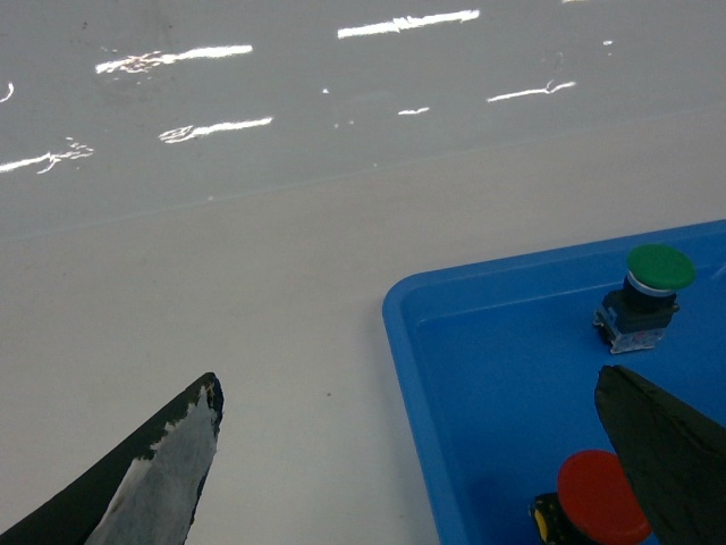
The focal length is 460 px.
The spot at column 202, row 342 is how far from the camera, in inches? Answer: 14.4 in.
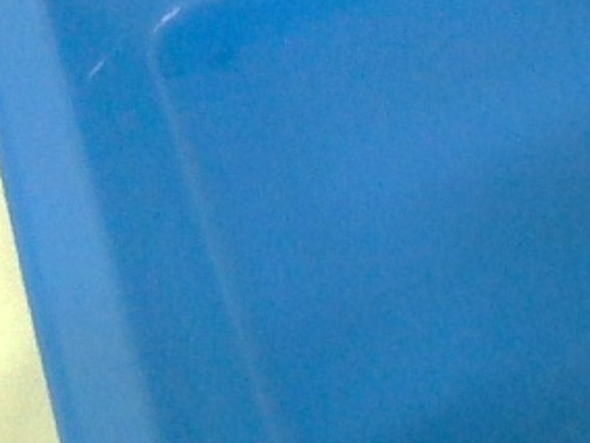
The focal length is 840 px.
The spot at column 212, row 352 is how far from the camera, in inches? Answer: 5.8 in.
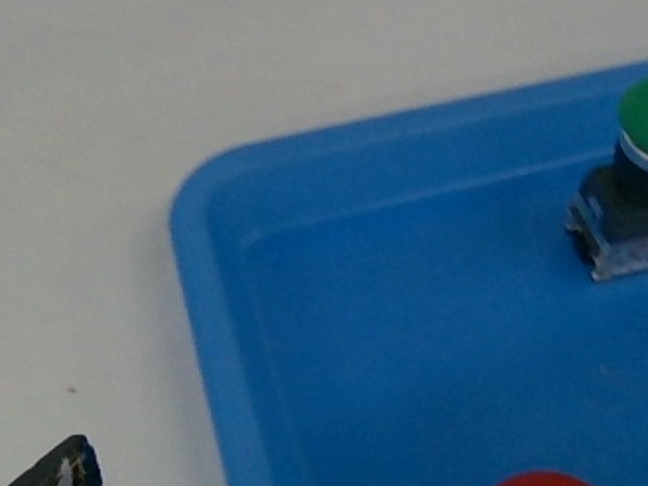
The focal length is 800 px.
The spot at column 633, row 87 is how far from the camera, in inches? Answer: 10.6 in.
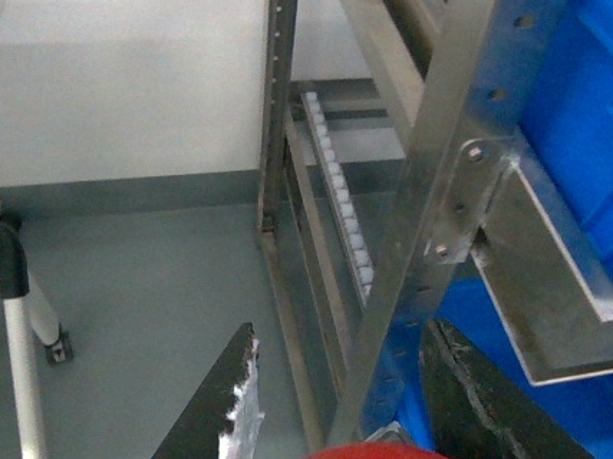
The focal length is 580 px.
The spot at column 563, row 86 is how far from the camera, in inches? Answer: 15.6 in.
